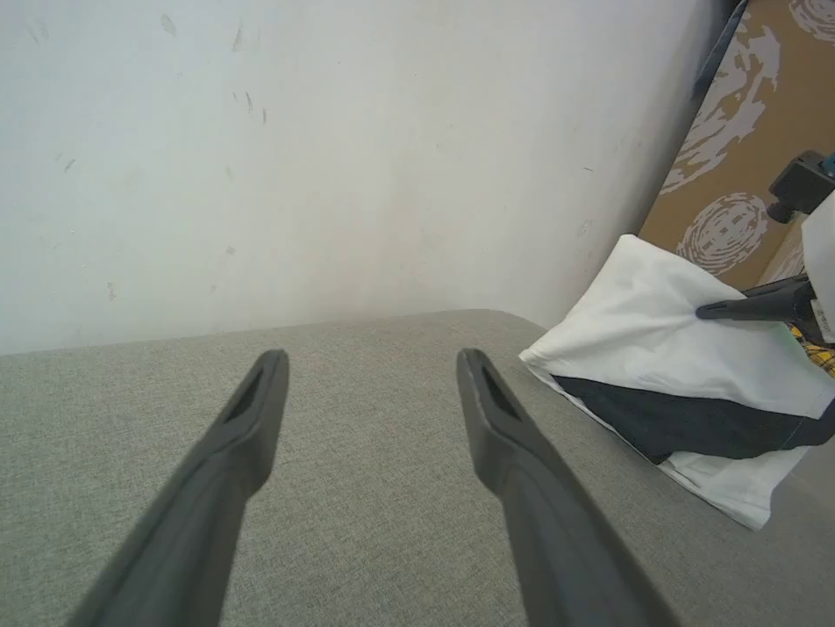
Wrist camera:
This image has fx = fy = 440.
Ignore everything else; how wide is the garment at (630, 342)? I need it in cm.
I'd say 13.1 cm.
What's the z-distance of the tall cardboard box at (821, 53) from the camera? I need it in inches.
It's about 27.2 in away.
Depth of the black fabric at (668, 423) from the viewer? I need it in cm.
Somewhere near 35.7 cm.
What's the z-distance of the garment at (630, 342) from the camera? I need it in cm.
Maybe 39.0 cm.
